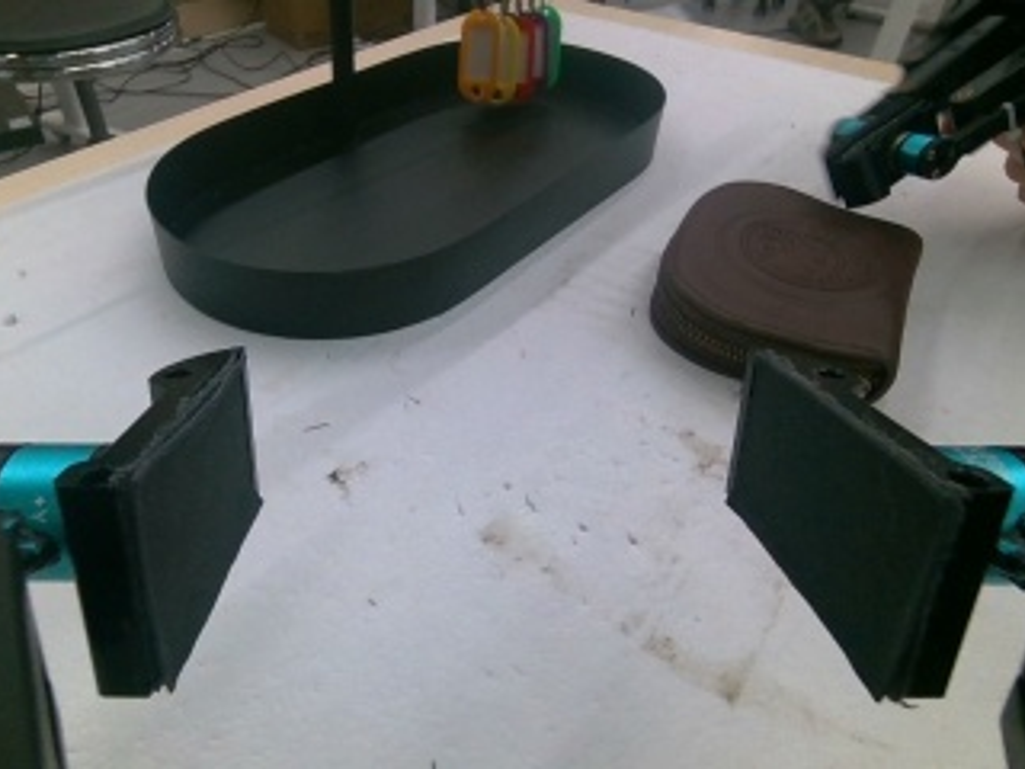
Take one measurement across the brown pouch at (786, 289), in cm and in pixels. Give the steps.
Physical size ≈ 8.2 cm
Edge pixels: (663, 256), (901, 321)
Size in pixels = √((901 − 663)² + (321 − 256)²) = 247 px
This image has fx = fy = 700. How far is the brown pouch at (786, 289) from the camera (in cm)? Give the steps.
Distance = focal length × physical size / size in pixels = 700 × 8.2 / 247 = 23.2 cm
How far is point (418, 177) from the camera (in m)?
0.357
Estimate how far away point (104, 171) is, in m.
0.365
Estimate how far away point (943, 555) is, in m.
0.068
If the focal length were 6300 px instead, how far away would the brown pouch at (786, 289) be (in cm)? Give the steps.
Distance = focal length × physical size / size in pixels = 6300 × 8.2 / 247 = 209.1 cm
